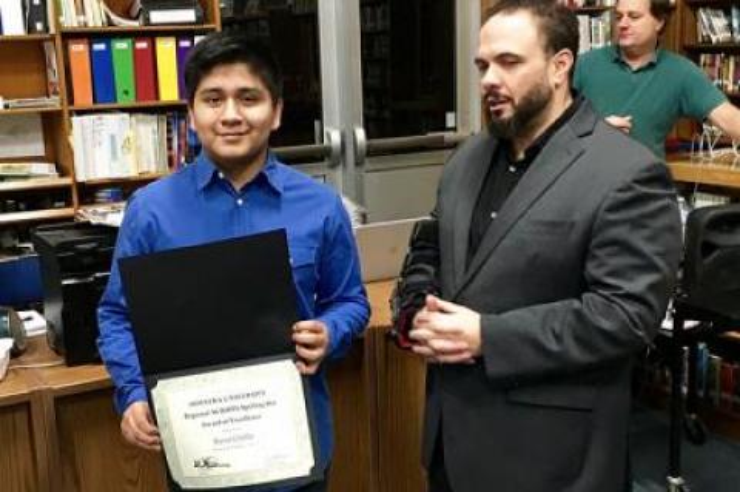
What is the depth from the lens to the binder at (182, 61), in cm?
443.0
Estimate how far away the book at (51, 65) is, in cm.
430.9
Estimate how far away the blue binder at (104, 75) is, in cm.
427.0
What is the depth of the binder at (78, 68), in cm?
421.9
